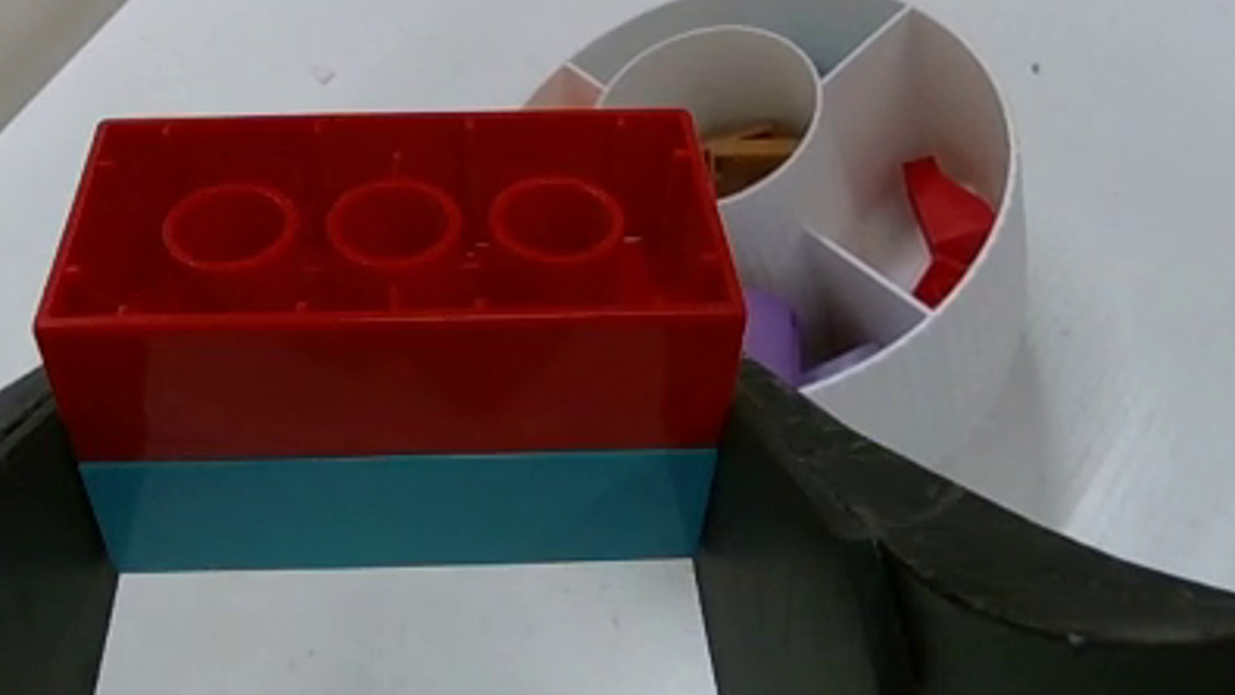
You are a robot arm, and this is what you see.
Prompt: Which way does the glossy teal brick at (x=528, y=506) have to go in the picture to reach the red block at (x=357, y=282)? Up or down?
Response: up

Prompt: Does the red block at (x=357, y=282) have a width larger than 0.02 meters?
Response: Yes

